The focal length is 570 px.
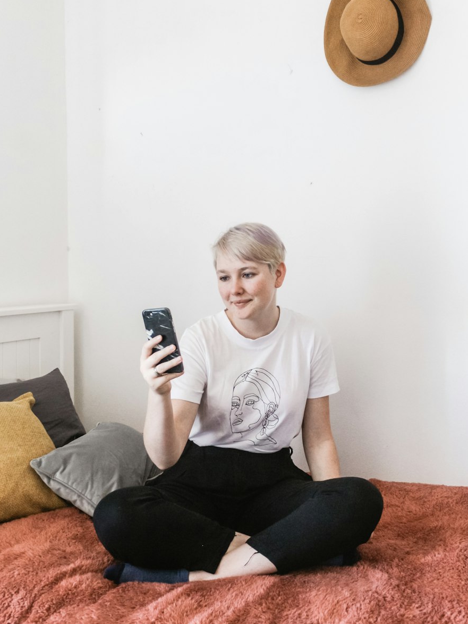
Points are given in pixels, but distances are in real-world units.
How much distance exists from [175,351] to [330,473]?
1.90 ft

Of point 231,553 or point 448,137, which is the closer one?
point 231,553

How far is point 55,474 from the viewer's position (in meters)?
1.48

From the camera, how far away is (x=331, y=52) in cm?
179

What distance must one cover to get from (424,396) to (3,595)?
1.24 meters

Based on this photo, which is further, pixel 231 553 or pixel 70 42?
pixel 70 42

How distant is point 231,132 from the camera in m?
2.02

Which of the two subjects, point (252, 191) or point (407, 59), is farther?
point (252, 191)

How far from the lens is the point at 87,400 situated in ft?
7.87

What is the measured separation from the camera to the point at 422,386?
174cm

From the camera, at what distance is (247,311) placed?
143 centimetres

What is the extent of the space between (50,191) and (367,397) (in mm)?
1476

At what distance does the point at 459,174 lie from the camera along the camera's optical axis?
5.44 ft

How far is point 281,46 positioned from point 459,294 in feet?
3.31

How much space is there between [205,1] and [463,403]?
1.63 metres

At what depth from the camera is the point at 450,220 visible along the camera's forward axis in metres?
1.68

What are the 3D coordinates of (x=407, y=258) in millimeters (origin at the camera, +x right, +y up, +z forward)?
(533, 166, 1751)

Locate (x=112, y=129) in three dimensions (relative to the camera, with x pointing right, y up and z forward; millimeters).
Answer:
(-484, 724, 2275)

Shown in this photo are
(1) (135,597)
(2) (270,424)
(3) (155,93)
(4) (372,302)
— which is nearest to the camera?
(1) (135,597)

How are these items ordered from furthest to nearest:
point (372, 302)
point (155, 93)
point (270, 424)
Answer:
point (155, 93) > point (372, 302) > point (270, 424)

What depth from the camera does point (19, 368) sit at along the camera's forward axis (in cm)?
208

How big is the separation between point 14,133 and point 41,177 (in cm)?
20

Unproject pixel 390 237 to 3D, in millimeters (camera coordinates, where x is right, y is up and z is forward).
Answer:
(488, 231, 1774)
